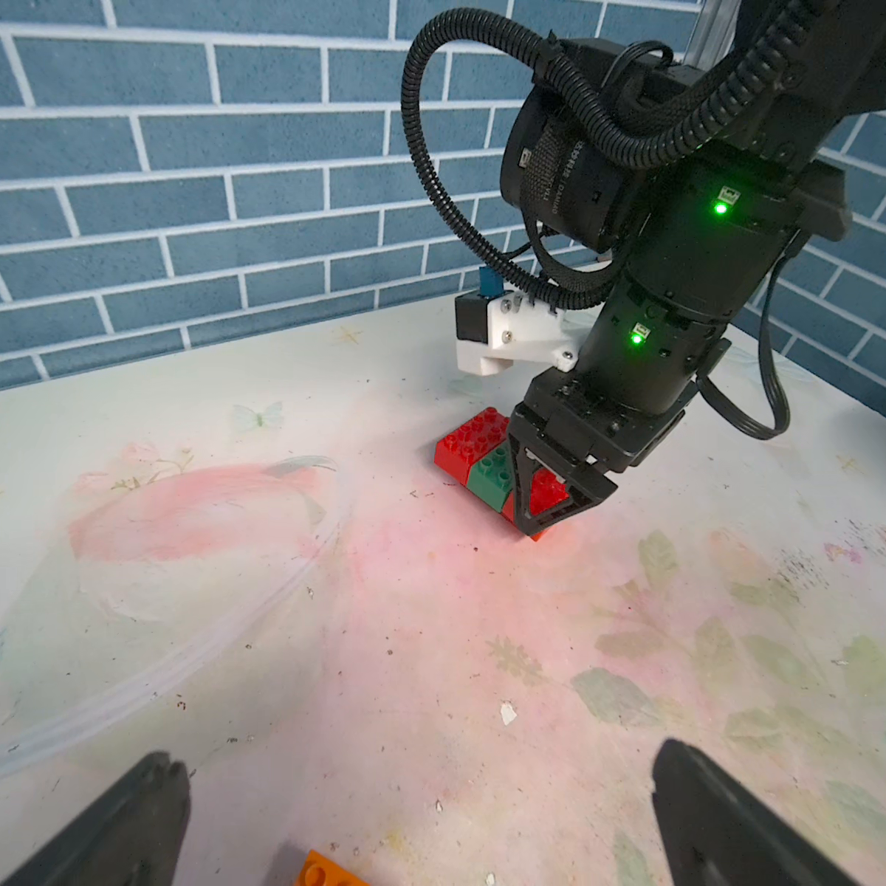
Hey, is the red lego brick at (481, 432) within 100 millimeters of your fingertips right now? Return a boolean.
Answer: false
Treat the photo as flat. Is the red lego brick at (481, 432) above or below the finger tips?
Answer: above
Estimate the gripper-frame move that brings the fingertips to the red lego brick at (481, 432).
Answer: right by 47 millimeters, down by 54 millimeters, forward by 283 millimeters
